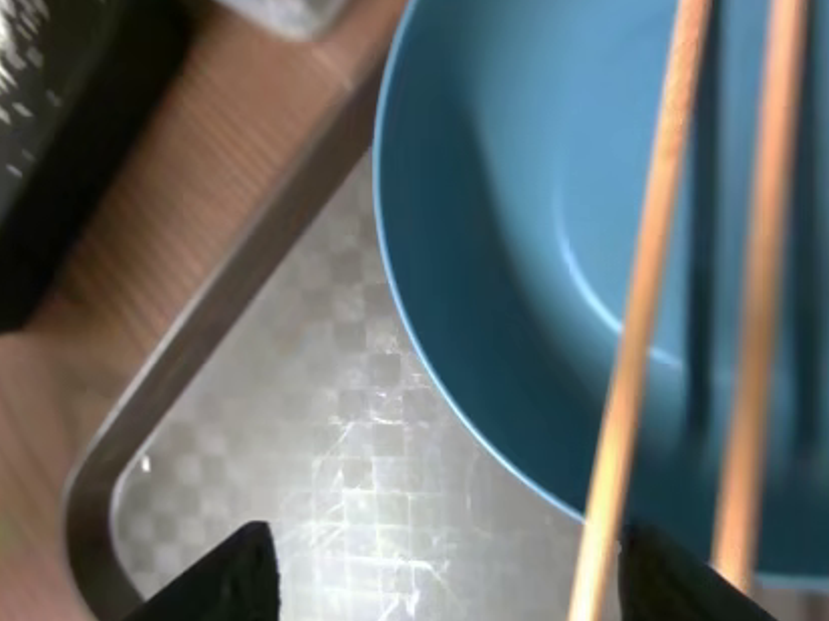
Q1. Is the wooden chopstick at (612, 461) leftwards compared to the claw? Reply YES or NO.
A1. NO

Q2. Along the gripper's pointing direction, would the wooden chopstick at (612, 461) lie beyond a 0.03 m advance? Reply YES or NO.
A2. YES

